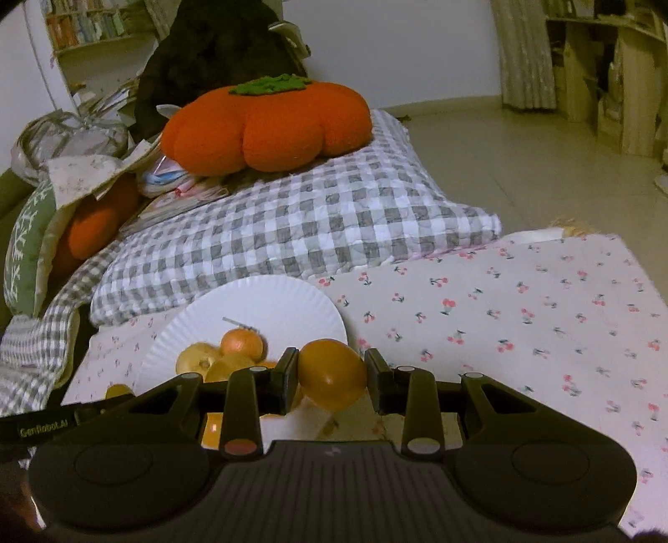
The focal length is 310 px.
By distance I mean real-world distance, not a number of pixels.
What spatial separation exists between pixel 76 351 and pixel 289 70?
3.050ft

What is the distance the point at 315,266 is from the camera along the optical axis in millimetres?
343

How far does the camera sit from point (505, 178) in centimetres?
107.0

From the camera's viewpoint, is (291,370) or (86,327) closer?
(291,370)

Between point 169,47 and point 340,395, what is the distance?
1.339 metres

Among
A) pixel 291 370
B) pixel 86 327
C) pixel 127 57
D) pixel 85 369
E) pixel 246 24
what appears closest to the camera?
pixel 291 370

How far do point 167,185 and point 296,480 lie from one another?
0.630m

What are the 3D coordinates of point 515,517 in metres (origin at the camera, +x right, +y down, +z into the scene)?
(0.030, 0.037, 0.032)

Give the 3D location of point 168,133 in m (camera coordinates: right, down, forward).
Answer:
(-0.271, -0.251, 0.422)

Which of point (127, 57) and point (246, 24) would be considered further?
point (127, 57)

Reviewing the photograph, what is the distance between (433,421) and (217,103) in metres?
0.514

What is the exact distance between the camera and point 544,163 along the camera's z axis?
3.542ft

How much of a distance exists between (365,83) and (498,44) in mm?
988

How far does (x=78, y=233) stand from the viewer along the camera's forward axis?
474 mm

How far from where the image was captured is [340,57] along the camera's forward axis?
1.642 meters

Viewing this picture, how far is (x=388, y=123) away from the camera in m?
0.596

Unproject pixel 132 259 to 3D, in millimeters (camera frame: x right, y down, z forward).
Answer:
(-300, -38, 399)

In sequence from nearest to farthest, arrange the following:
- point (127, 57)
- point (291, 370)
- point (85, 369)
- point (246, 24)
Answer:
point (291, 370) < point (85, 369) < point (246, 24) < point (127, 57)

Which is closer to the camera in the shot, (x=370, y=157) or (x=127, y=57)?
(x=370, y=157)

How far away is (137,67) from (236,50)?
1386mm

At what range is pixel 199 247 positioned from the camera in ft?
1.209

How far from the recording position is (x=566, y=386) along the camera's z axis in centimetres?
17.7

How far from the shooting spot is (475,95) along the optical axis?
1682 mm
